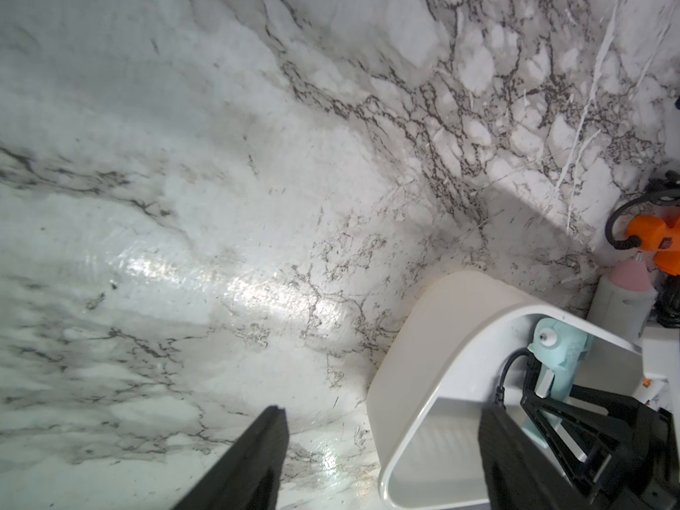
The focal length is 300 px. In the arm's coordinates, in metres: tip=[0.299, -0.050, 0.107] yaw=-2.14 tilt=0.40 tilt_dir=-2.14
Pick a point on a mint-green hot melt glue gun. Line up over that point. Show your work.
Mint-green hot melt glue gun: pixel (558, 349)
Where the gripper would land: (314, 269)
Error right in the image ~ 0.181 m
Error up in the image ~ -0.087 m
Image right, in the arm's axes = (cos(yaw), sin(yaw)) = (cos(-2.14), sin(-2.14)) = (-0.539, -0.842)
Image up, in the arm's axes = (-sin(yaw), cos(yaw)) = (0.842, -0.539)
Move = error right * image right + error up * image up = 0.181 * (-0.539, -0.842) + (-0.087) * (0.842, -0.539) = (-0.171, -0.106) m
Target = tip + move = (0.299, -0.050) + (-0.171, -0.106) = (0.128, -0.156) m
Distance to move = sqrt((-0.171)**2 + (-0.106)**2) = 0.201 m
Already lined up (within 0.02 m)? 0.201 >= 0.02, so no
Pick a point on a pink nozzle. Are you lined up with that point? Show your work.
Pink nozzle: pixel (632, 276)
Where the gripper would land: (314, 269)
Error right in the image ~ 0.276 m
Error up in the image ~ -0.053 m
Image right, in the arm's axes = (cos(yaw), sin(yaw)) = (cos(-2.14), sin(-2.14)) = (-0.539, -0.842)
Image up, in the arm's axes = (-sin(yaw), cos(yaw)) = (0.842, -0.539)
Move = error right * image right + error up * image up = 0.276 * (-0.539, -0.842) + (-0.053) * (0.842, -0.539) = (-0.193, -0.204) m
Target = tip + move = (0.299, -0.050) + (-0.193, -0.204) = (0.106, -0.254) m
Distance to move = sqrt((-0.193)**2 + (-0.204)**2) = 0.281 m
Lined up (within 0.02 m)? 0.281 >= 0.02, so no
